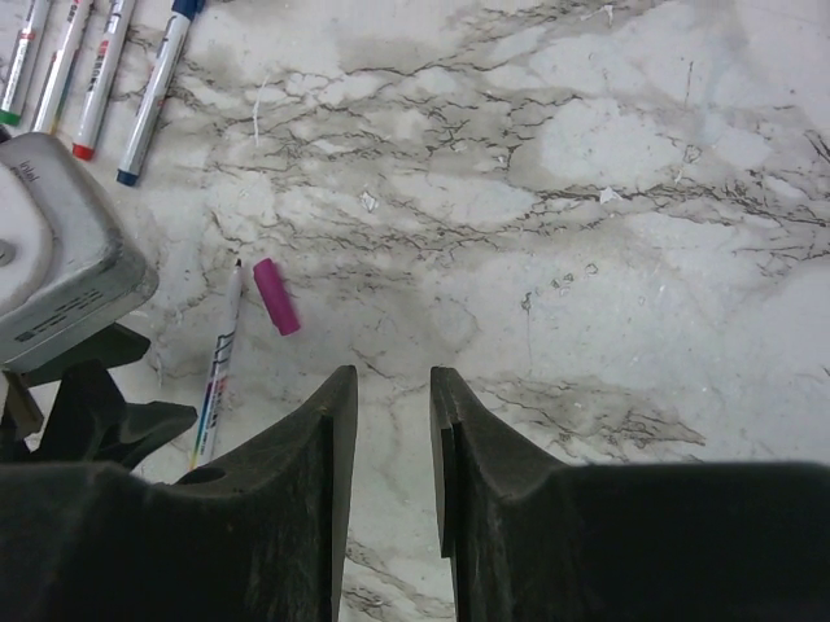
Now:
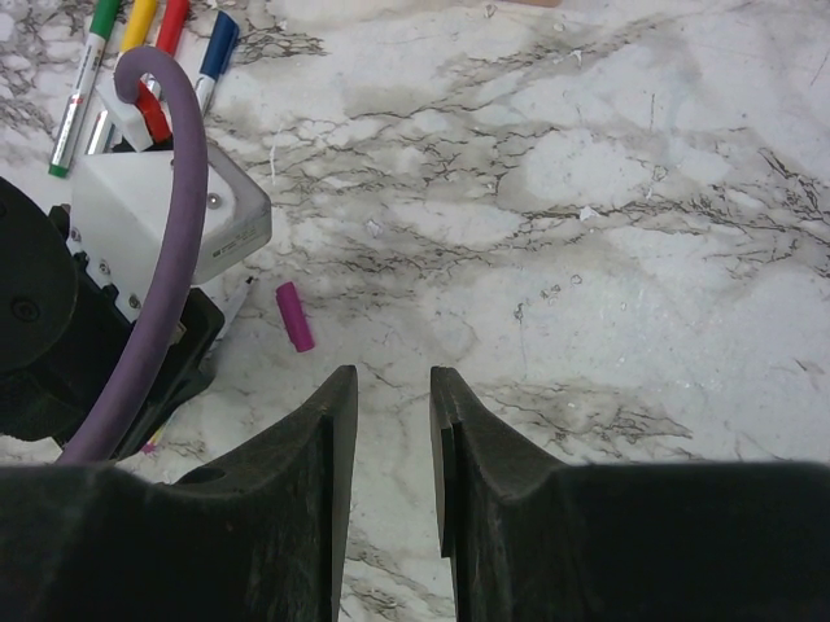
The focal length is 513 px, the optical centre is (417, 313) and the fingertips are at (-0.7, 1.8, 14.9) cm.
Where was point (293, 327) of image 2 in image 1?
[275, 307]
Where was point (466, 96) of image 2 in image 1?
[478, 53]
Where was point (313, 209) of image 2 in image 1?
[301, 176]
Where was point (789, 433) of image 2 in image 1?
[808, 445]
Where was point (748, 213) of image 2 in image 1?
[787, 203]
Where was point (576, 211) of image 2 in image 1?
[596, 193]
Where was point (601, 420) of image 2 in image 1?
[609, 422]
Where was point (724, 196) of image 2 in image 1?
[761, 183]
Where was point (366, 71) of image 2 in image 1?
[365, 19]
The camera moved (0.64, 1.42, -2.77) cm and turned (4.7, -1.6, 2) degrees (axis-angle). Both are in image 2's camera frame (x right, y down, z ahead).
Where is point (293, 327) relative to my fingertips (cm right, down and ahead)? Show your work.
In image 1: (275, 307)
Lens distortion: small
Without the rotation = (275, 307) rotated by (-4.7, 1.6, -2) degrees = (291, 354)
Shift in y = 354 - 327 = 27 px
Pixels from centre = 354 - 313 = 41 px
Depth = (focal length * move down - pixels from centre * move ahead) / shift = (513 * 1.42 - 41 * (-2.77)) / 27 = (728.46 - (-113.57)) / 27 = 842.03 / 27 = 31.2 cm
Right of the camera = (x - centre x) * depth / focal length = (293 - 417) * 31.2 / 513 = -7.5 cm
Down from the camera = (y - centre y) * depth / focal length = (327 - 313) * 31.2 / 513 = 0.9 cm
Offset = (right, down, depth) - fingertips = (-7.5, 0.9, 31.2) - (-0.7, 1.8, 14.9) = (-6.8, -0.9, 16.3) cm
Is that point where the fingertips would close? no
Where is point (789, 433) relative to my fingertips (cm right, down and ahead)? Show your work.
In image 1: (808, 445)
Lens distortion: small
Without the rotation = (808, 445) rotated by (-4.7, 1.6, -2) degrees = (846, 480)
Shift in x = 846 - 789 = 57 px
Pixels from centre = 846 - 417 = 429 px
Depth = (focal length * move right - pixels from centre * move ahead) / shift = (513 * 0.64 - 429 * (-2.77)) / 57 = (328.32 - (-1188.33)) / 57 = 1516.65 / 57 = 26.6 cm
Right of the camera: about 19.6 cm
Down from the camera: about 6.4 cm
Offset = (right, down, depth) - fingertips = (19.6, 6.4, 26.6) - (-0.7, 1.8, 14.9) = (20.3, 4.6, 11.7) cm
Is that point where the fingertips would close? no
